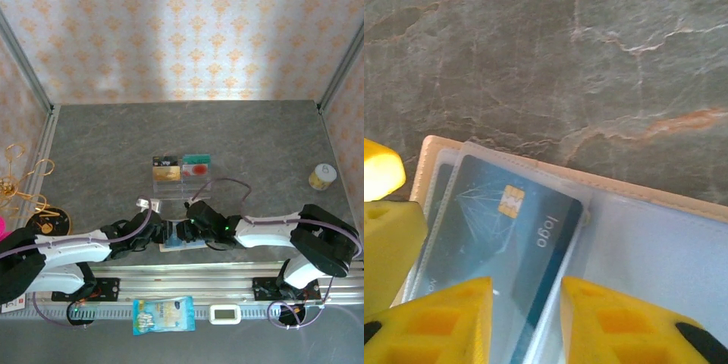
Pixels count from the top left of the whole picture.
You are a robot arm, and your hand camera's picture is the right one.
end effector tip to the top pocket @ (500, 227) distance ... 2.8 centimeters
